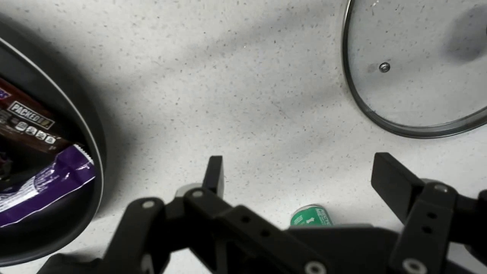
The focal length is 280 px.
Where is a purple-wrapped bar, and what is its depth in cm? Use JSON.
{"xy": [26, 198], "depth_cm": 28.5}
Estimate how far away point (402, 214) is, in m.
0.13
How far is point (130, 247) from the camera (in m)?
0.08
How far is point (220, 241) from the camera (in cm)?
9.5
